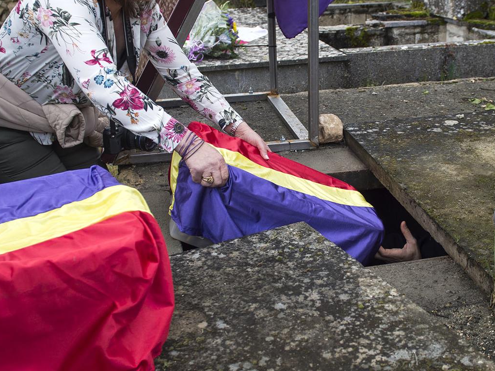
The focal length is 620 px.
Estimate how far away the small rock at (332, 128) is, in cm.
324.8
